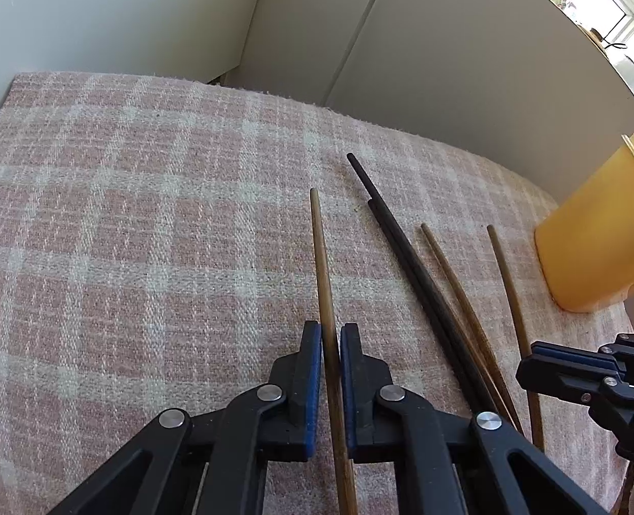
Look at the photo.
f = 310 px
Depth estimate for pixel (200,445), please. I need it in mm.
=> About 63 millimeters.
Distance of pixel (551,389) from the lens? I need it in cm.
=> 10.3 centimeters or so.
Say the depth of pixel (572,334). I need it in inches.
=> Maybe 8.1 inches.
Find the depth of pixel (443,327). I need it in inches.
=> Pixel (443,327) sits about 6.0 inches away.
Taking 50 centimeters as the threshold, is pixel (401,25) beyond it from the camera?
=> No.
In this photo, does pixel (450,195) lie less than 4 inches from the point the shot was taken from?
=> No.
